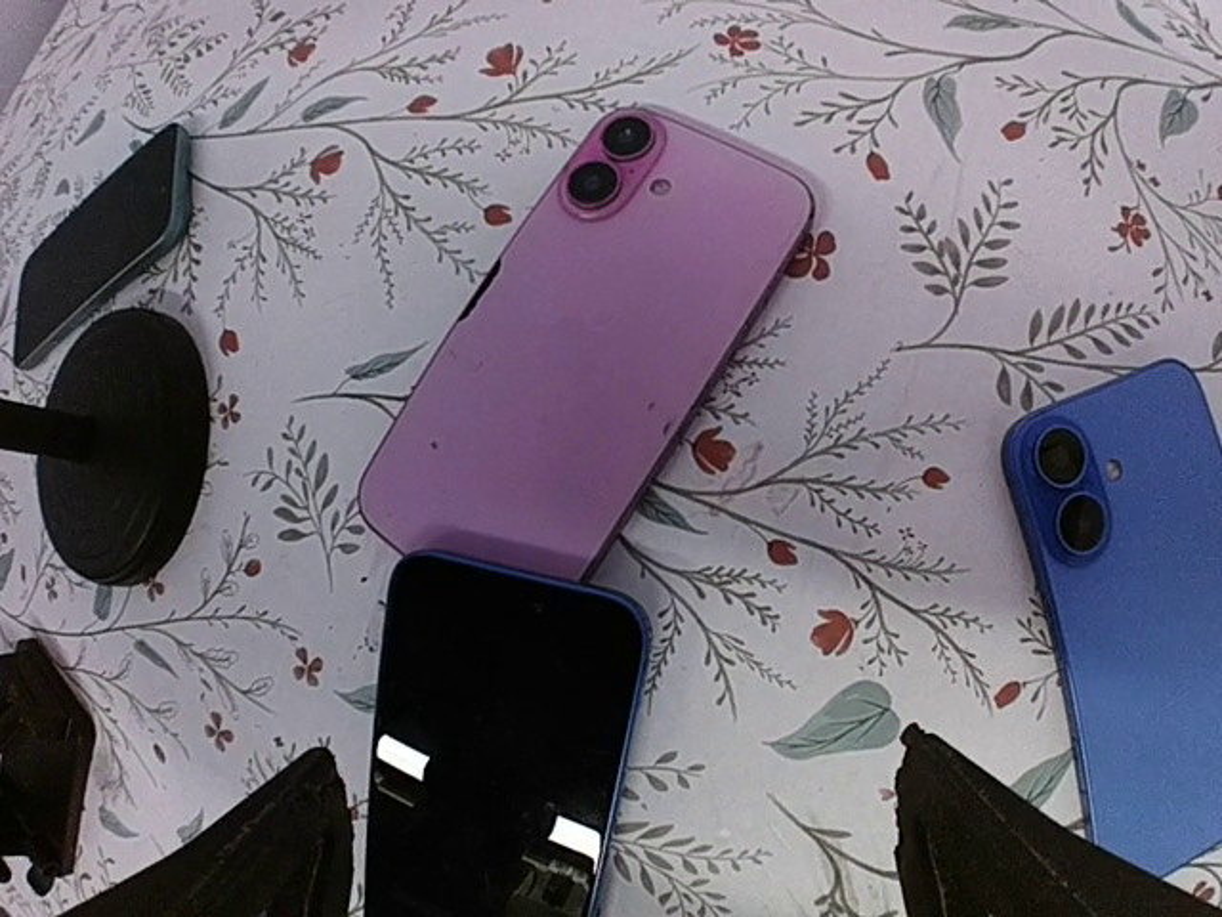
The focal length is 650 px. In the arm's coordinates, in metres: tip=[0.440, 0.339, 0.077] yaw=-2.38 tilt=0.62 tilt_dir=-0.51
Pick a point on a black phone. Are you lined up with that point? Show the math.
Black phone: pixel (510, 673)
Spot straight below the gripper: (676, 695)
Error right in the image ≈ -0.040 m
Error up in the image ≈ 0.008 m
Image right, in the arm's axes = (cos(yaw), sin(yaw)) = (cos(-2.38), sin(-2.38)) = (-0.724, -0.690)
Image up, in the arm's axes = (-sin(yaw), cos(yaw)) = (0.690, -0.724)
Move = error right * image right + error up * image up = -0.040 * (-0.724, -0.690) + 0.008 * (0.690, -0.724) = (0.034, 0.022) m
Target = tip + move = (0.440, 0.339) + (0.034, 0.022) = (0.474, 0.361) m
Distance to move = sqrt(0.034^2 + 0.022^2) = 0.040 m
Lined up (within 0.02 m)? 0.040 >= 0.02, so no
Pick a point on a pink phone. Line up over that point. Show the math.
Pink phone: pixel (548, 405)
Spot straight below the gripper: (676, 695)
Error right in the image ≈ -0.029 m
Error up in the image ≈ 0.076 m
Image right, in the arm's axes = (cos(yaw), sin(yaw)) = (cos(-2.38), sin(-2.38)) = (-0.724, -0.690)
Image up, in the arm's axes = (-sin(yaw), cos(yaw)) = (0.690, -0.724)
Move = error right * image right + error up * image up = -0.029 * (-0.724, -0.690) + 0.076 * (0.690, -0.724) = (0.073, -0.035) m
Target = tip + move = (0.440, 0.339) + (0.073, -0.035) = (0.513, 0.304) m
Distance to move = sqrt(0.073^2 + (-0.035)^2) = 0.081 m
Already lined up (within 0.02 m)? 0.081 >= 0.02, so no
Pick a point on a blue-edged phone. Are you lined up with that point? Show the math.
Blue-edged phone: pixel (1114, 469)
Spot straight below the gripper: (676, 695)
Error right in the image ≈ 0.121 m
Error up in the image ≈ 0.052 m
Image right, in the arm's axes = (cos(yaw), sin(yaw)) = (cos(-2.38), sin(-2.38)) = (-0.724, -0.690)
Image up, in the arm's axes = (-sin(yaw), cos(yaw)) = (0.690, -0.724)
Move = error right * image right + error up * image up = 0.121 * (-0.724, -0.690) + 0.052 * (0.690, -0.724) = (-0.052, -0.121) m
Target = tip + move = (0.440, 0.339) + (-0.052, -0.121) = (0.388, 0.218) m
Distance to move = sqrt((-0.052)^2 + (-0.121)^2) = 0.132 m
Lined up (within 0.02 m)? 0.132 >= 0.02, so no
